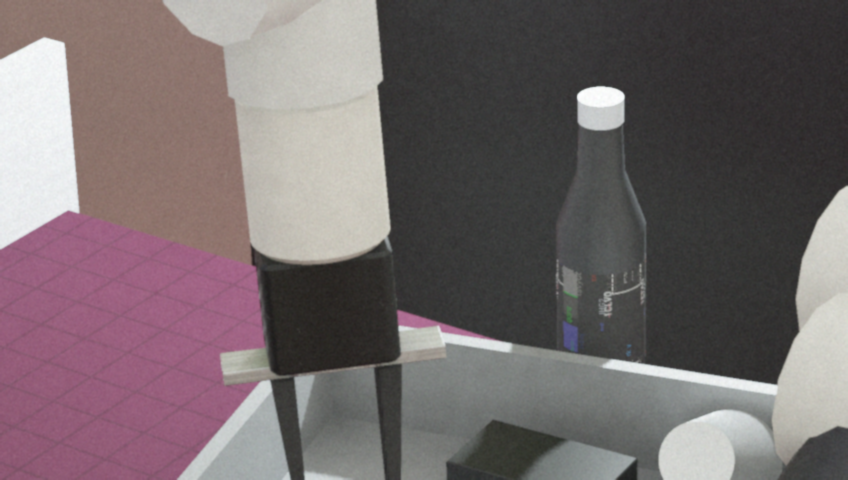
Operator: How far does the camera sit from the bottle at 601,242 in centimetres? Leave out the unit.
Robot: 202
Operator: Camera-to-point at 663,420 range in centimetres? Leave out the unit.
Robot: 200
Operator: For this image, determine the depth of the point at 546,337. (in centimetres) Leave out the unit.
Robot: 250
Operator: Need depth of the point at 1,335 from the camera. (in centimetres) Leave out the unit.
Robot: 222
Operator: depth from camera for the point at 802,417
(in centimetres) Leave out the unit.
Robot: 147
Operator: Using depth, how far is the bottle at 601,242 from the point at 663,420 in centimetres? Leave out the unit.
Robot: 12
